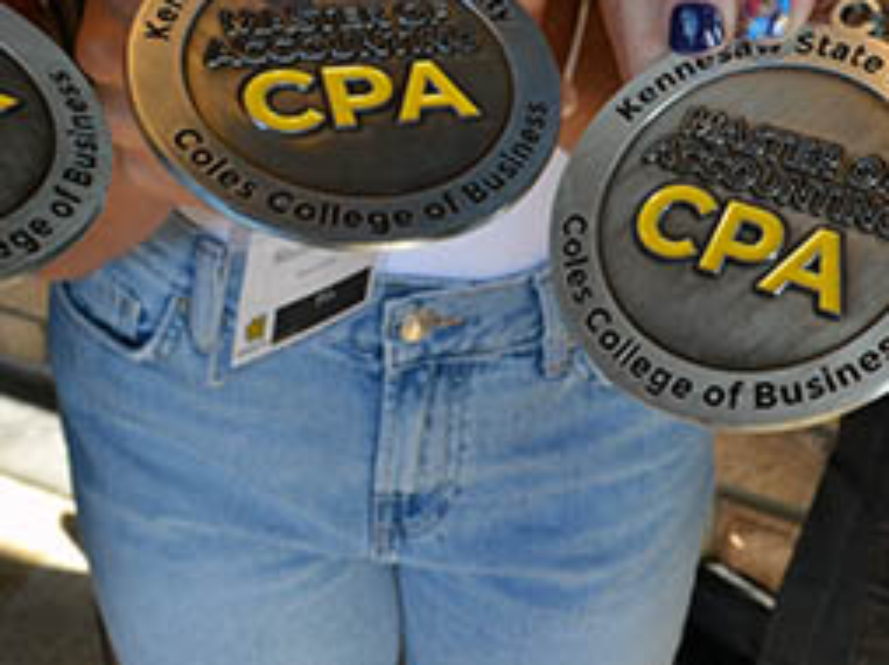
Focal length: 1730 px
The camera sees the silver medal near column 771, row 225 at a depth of 26 cm.
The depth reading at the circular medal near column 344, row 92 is 28 cm.
